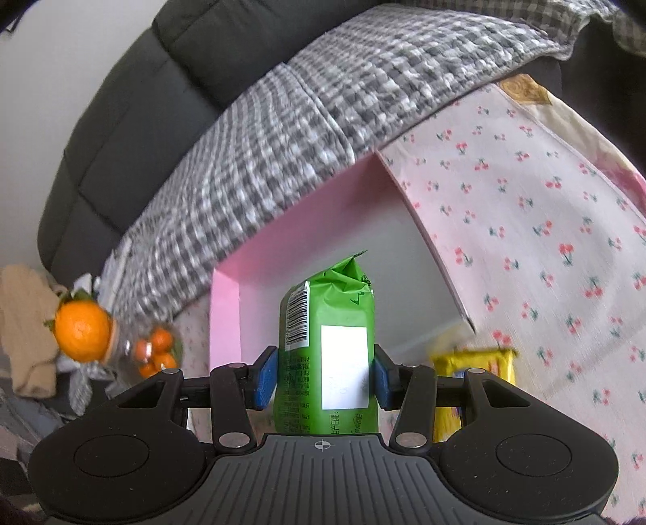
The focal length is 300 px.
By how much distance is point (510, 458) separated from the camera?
4.4cm

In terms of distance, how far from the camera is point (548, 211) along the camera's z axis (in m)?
0.189

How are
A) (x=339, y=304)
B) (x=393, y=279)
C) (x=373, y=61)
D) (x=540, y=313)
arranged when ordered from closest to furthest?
1. (x=339, y=304)
2. (x=540, y=313)
3. (x=393, y=279)
4. (x=373, y=61)

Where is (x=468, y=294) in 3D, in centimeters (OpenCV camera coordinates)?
(11.0, 1.2, 21.1)

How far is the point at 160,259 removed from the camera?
45.7 cm

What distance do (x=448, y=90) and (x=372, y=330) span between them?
0.989 feet

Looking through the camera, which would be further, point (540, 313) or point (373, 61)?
point (373, 61)

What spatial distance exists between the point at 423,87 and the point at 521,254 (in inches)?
8.65

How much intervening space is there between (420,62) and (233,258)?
0.336 meters

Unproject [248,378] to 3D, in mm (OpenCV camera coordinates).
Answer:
(-26, 34, 97)

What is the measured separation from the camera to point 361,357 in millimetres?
114

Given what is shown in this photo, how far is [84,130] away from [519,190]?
1182 millimetres

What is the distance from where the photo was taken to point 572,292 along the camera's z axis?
0.158 meters

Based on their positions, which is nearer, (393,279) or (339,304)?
(339,304)

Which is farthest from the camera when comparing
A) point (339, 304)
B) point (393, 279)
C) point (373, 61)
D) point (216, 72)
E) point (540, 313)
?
point (216, 72)

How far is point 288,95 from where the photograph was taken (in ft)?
1.436

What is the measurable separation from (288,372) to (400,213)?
0.690 ft

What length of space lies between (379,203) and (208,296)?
0.283m

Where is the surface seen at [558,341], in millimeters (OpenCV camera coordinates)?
(157, 41, 154)

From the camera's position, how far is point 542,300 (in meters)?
0.172

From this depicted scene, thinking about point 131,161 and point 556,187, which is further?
point 131,161

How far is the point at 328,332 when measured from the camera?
0.114 meters

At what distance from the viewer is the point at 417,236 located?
260mm
